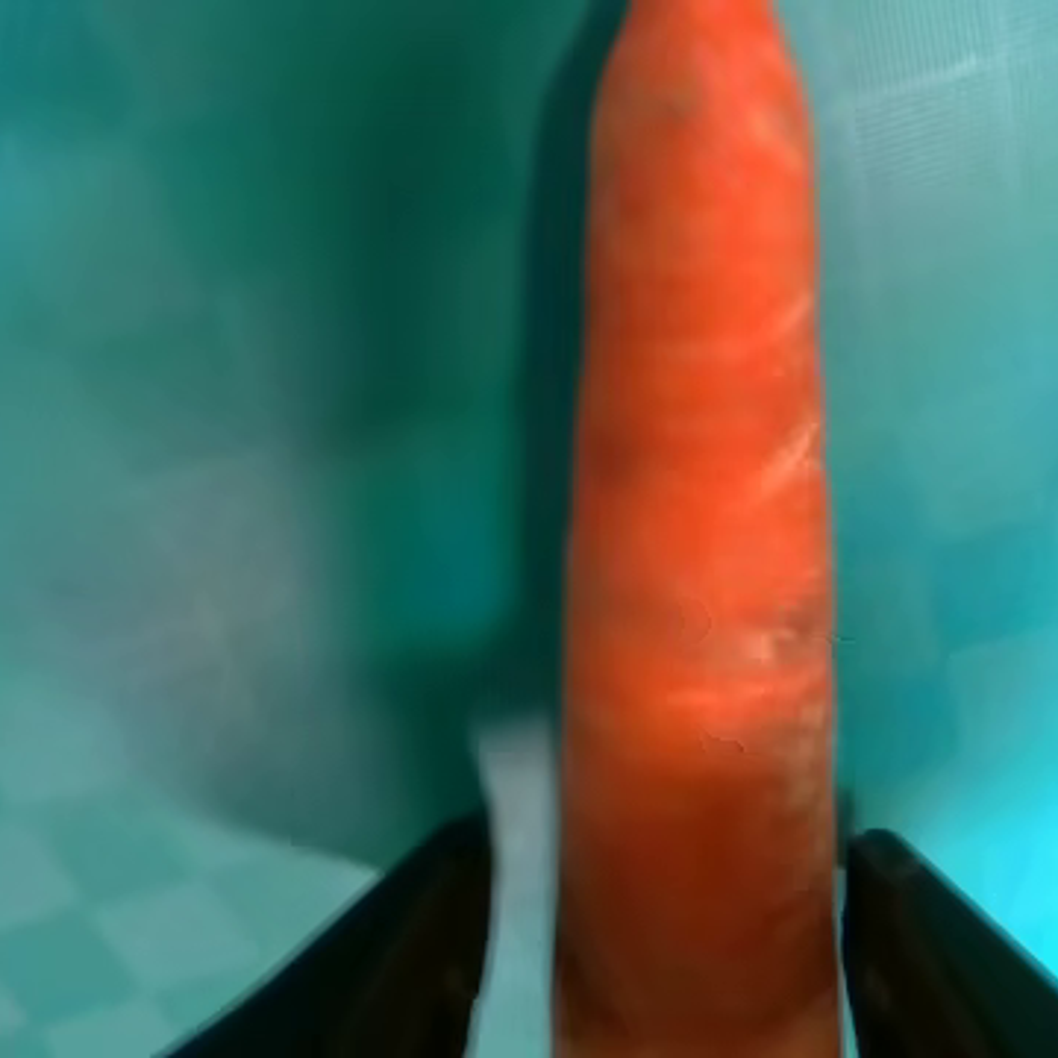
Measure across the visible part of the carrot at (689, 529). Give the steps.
Real size ≈ 2.0 cm
Edge pixels: (571, 529), (827, 529)
Apparent size = 827 − 571 = 256 px
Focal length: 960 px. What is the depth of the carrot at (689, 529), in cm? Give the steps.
Distance from the camera = focal length × real size / apparent size = 960 × 2.0 / 256 = 7.5 cm
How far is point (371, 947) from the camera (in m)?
0.067
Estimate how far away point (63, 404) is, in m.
0.075
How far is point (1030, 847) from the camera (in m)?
0.105
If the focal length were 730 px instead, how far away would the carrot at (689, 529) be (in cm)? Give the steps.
Distance from the camera = focal length × real size / apparent size = 730 × 2.0 / 256 = 5.7 cm
